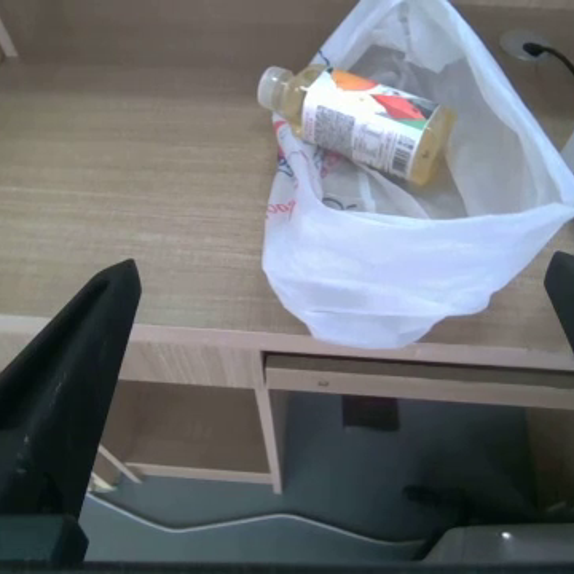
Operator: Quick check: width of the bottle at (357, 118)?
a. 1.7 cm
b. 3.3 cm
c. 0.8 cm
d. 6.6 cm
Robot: d. 6.6 cm
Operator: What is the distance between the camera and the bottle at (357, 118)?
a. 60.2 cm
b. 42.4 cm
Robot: b. 42.4 cm
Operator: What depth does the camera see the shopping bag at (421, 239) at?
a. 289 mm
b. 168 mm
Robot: a. 289 mm
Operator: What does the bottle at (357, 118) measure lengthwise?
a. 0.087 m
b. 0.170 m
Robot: b. 0.170 m
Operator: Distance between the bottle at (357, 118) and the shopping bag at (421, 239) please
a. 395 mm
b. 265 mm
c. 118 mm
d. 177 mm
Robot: d. 177 mm
